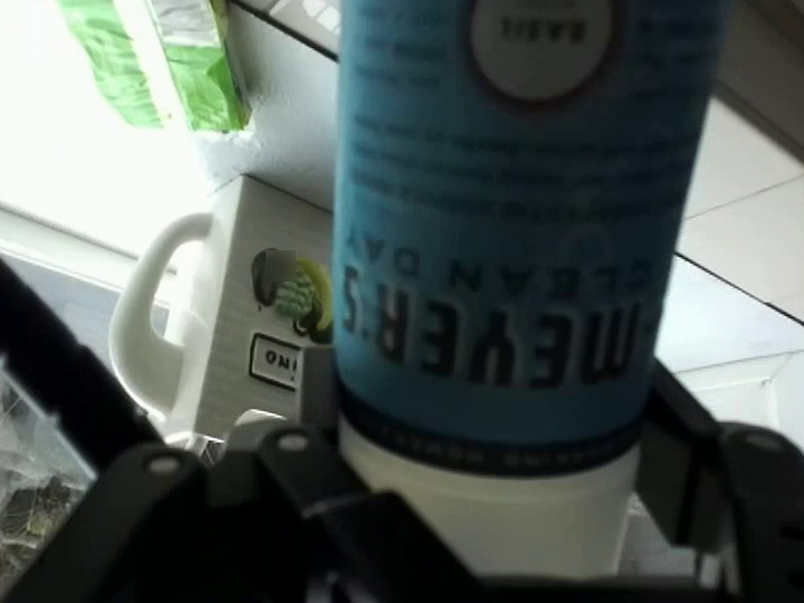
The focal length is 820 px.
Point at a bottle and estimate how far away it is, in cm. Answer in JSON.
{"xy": [514, 166], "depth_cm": 11.0}
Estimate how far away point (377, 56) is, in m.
0.115
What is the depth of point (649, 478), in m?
0.143
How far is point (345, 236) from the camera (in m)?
0.132
